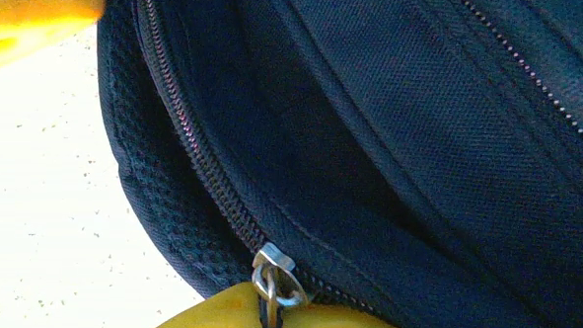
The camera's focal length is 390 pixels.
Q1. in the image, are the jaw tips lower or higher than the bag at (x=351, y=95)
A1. lower

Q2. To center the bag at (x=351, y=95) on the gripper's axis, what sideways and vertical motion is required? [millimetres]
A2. right 19, up 45

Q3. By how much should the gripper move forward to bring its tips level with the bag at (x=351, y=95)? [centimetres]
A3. 2.6

